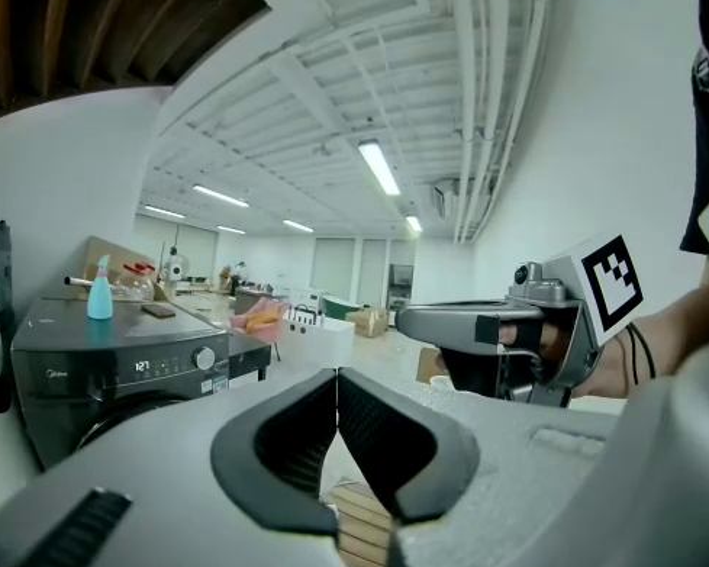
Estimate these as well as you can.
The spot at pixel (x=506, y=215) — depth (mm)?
That's 2238 mm.

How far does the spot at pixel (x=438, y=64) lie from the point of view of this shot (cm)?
Roughly 110.3 cm.

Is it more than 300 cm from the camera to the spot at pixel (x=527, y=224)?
No

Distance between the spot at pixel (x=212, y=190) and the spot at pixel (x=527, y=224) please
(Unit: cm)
Approximately 456.9 cm.

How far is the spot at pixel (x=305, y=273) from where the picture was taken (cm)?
543.7 cm from the camera.

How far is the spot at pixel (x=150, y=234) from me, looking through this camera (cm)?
Estimated at 461.3 cm.

